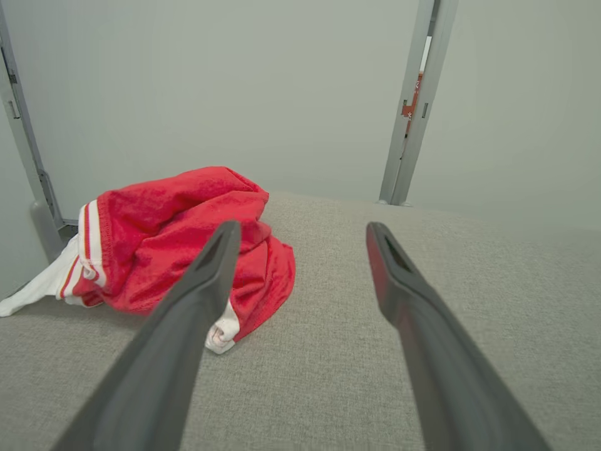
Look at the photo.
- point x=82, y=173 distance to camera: 876 millimeters
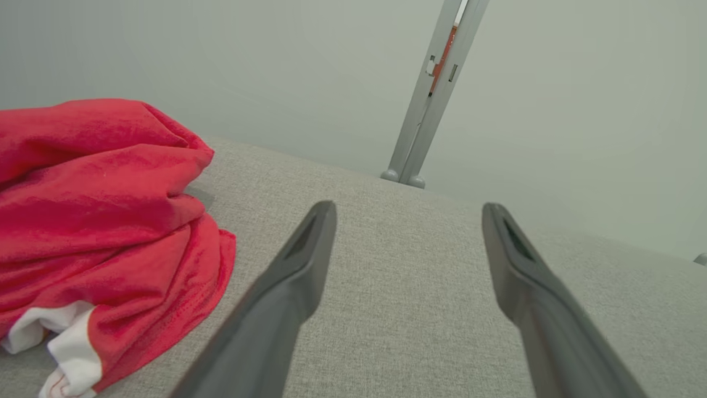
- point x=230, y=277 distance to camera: 272 millimeters
